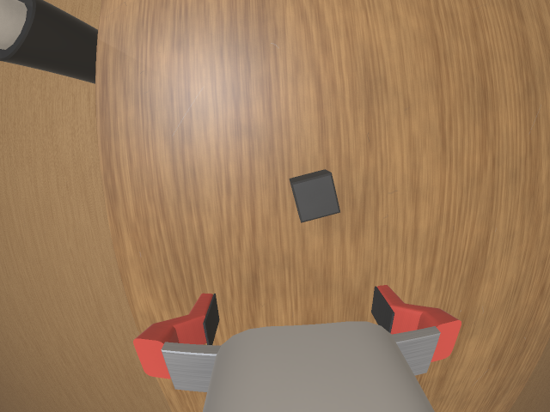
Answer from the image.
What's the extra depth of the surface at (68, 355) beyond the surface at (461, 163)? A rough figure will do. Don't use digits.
Eight hundred eighty-three millimetres.
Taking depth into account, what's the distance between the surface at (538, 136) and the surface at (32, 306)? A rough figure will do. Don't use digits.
One thousand nine hundred forty-five millimetres.
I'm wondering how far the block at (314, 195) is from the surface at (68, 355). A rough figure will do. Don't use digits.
One thousand seven hundred twenty-eight millimetres.
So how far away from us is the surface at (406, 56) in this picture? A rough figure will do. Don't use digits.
Two hundred nine millimetres.
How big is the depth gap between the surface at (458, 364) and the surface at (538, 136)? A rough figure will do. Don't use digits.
Sixty-eight millimetres.
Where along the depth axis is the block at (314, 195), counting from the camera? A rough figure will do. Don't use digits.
Two hundred six millimetres.
